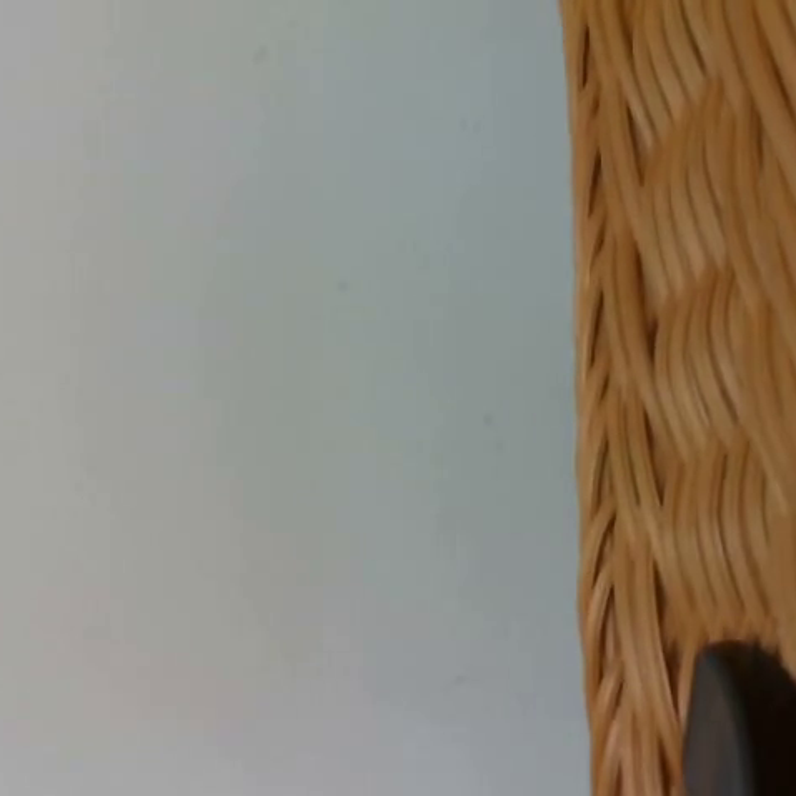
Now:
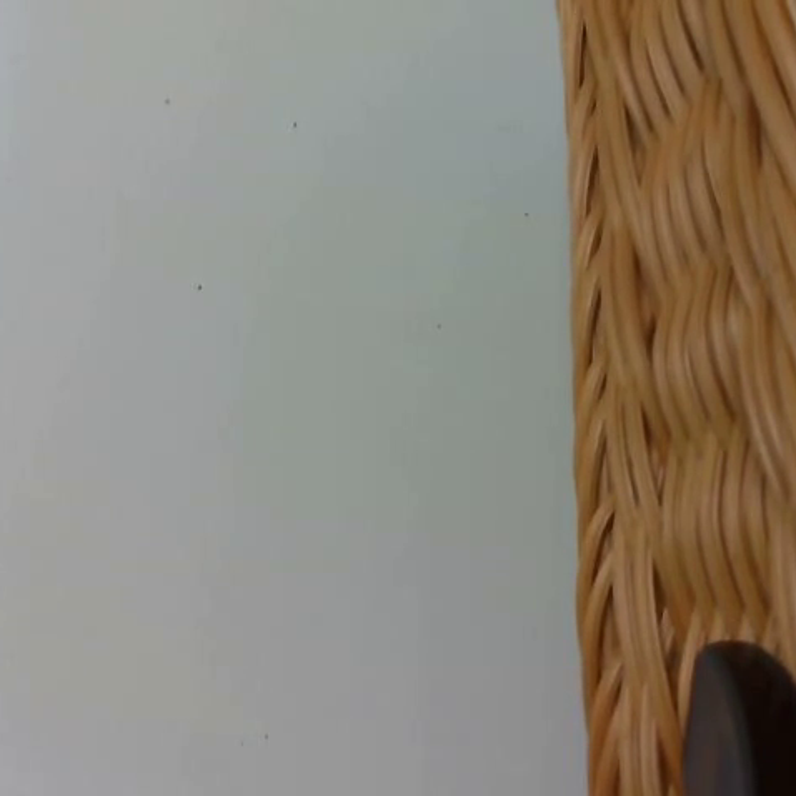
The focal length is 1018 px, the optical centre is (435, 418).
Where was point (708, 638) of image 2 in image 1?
moved
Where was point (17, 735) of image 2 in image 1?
out of view
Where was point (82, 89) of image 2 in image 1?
out of view
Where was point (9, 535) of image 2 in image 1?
out of view
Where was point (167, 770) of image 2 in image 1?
out of view
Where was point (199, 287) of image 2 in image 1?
out of view
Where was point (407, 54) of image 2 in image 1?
out of view
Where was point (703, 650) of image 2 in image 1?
on the gripper
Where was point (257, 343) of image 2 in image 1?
out of view
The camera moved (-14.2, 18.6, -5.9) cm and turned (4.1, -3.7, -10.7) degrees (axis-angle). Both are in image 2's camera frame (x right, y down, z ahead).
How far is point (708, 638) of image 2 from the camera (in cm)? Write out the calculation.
In image 1: it moved, so can't triangulate
Depth by eye ≈ 12.2 cm
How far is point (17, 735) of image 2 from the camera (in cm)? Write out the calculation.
In image 1: out of view, so can't triangulate
Depth by eye ≈ 20.9 cm
